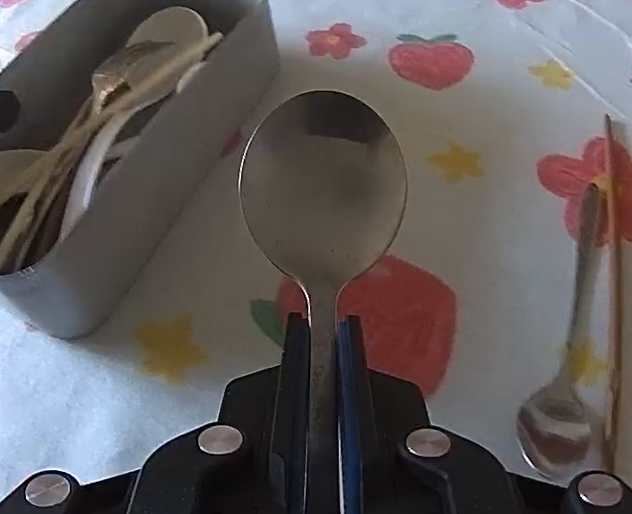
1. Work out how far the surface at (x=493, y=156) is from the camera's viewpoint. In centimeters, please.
25.9 centimeters.
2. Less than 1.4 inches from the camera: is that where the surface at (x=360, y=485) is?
No.
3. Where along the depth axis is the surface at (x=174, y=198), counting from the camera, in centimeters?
24.9 centimeters.
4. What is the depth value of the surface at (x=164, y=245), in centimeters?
25.2 centimeters.
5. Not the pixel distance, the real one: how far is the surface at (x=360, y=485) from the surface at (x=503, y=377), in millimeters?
142 millimeters.
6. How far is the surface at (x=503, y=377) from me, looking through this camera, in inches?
8.0 inches.
